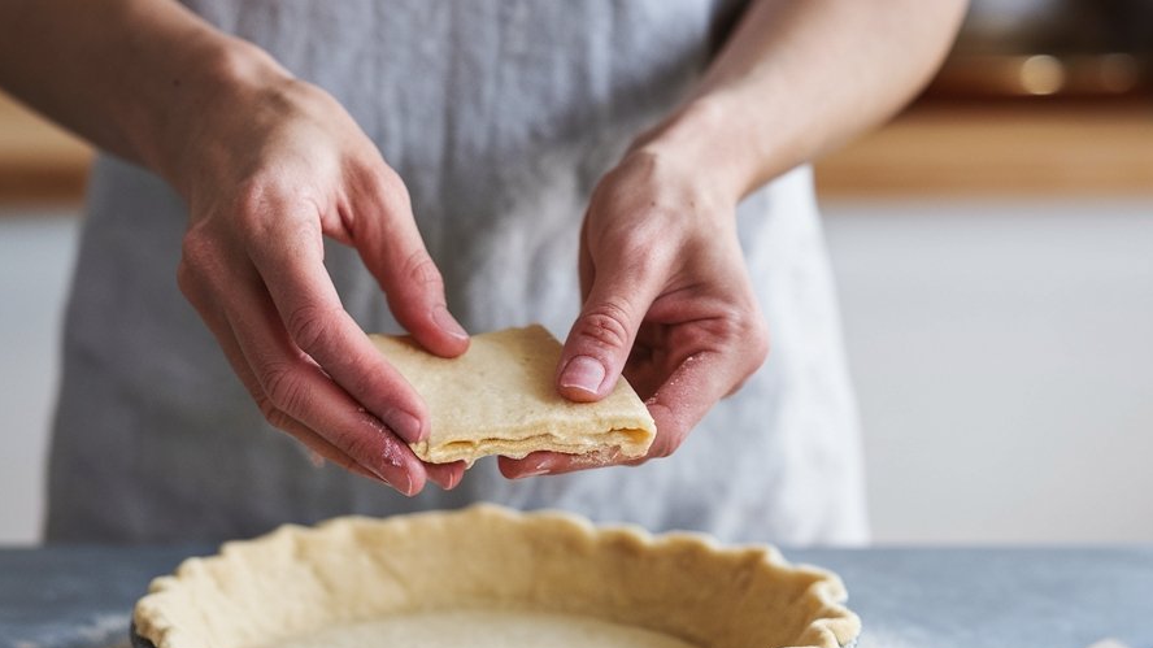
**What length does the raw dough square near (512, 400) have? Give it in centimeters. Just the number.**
10.0

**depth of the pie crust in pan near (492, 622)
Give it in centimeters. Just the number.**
98.9

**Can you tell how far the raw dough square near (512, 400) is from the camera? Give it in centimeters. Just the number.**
90.0

